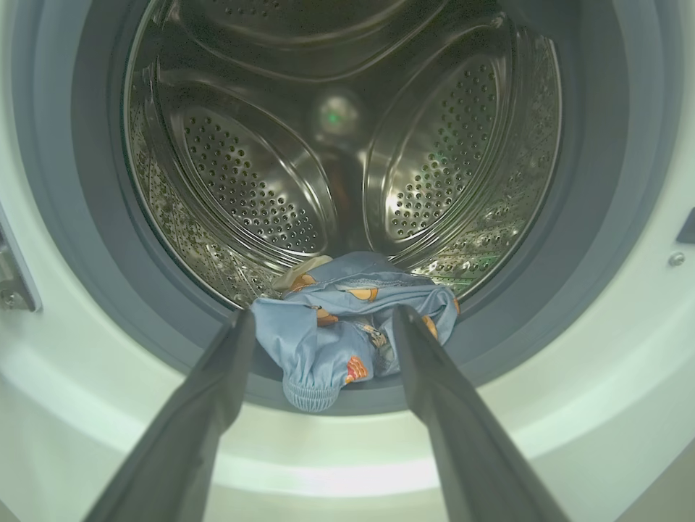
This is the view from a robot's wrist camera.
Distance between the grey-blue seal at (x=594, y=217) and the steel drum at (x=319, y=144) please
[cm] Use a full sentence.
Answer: The distance separating the grey-blue seal at (x=594, y=217) and the steel drum at (x=319, y=144) is roughly 38.9 centimeters.
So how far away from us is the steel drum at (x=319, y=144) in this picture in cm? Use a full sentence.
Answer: Measured from the camera, the steel drum at (x=319, y=144) is 51.9 centimeters away.
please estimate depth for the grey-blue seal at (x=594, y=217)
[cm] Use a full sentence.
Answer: The estimated depth of the grey-blue seal at (x=594, y=217) from the camera is 20.6 centimeters.
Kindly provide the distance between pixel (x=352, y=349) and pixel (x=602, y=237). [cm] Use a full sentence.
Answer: Measured point to point, pixel (x=352, y=349) and pixel (x=602, y=237) are 16.4 centimeters apart.
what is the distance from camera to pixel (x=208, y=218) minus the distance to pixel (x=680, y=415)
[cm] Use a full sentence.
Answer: The distance from the camera to pixel (x=208, y=218) exceeds that to pixel (x=680, y=415) by 28.0 centimeters.
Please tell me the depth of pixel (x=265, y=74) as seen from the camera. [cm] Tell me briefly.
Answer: The camera is separated from pixel (x=265, y=74) by 47.4 centimeters.
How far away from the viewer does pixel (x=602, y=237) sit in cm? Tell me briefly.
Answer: Looking through the camera, pixel (x=602, y=237) is about 20.4 centimeters away.
